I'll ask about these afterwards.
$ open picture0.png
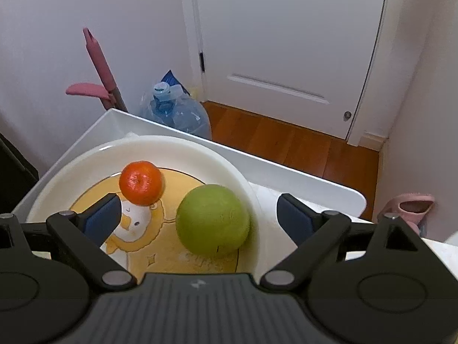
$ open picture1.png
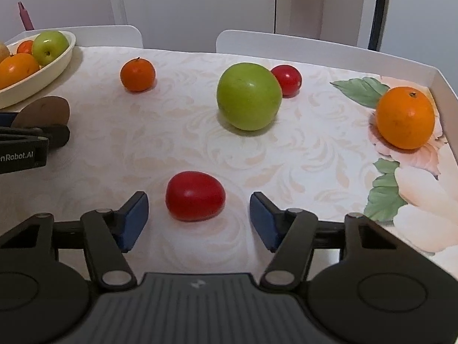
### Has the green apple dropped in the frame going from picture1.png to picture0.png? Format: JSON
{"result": "yes"}

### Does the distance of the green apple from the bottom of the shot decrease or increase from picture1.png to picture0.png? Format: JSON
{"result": "decrease"}

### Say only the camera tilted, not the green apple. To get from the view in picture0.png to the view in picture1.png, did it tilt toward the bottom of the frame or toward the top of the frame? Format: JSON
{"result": "toward the bottom of the frame"}

